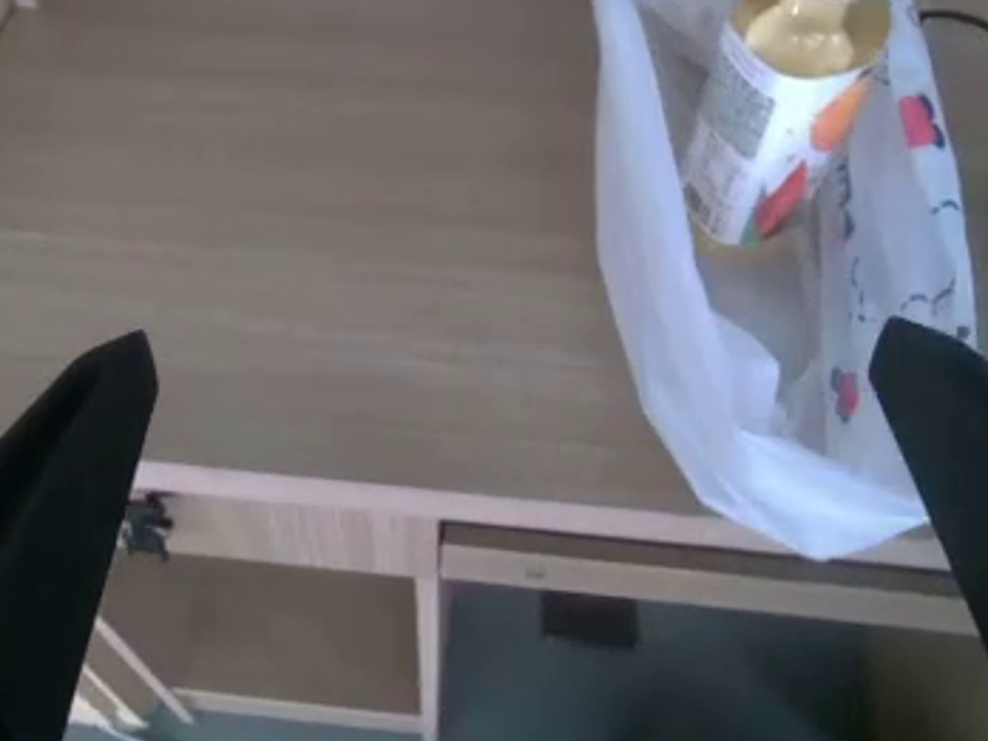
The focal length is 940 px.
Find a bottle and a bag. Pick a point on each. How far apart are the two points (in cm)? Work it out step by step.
Bottle: pixel (804, 35), depth ≈ 39.7 cm
Bag: pixel (881, 276), depth ≈ 41.2 cm
Difference in the image plane ≈ 10.8 cm
Depth difference = 41.2 - 39.7 = 1.5 cm
Distance = sqrt(difference in the image plane^2 + depth difference^2) = sqrt(10.8^2 + 1.5^2) = 10.9 cm
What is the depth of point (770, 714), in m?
1.07
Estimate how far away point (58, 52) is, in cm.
59.5
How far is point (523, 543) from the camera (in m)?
0.52
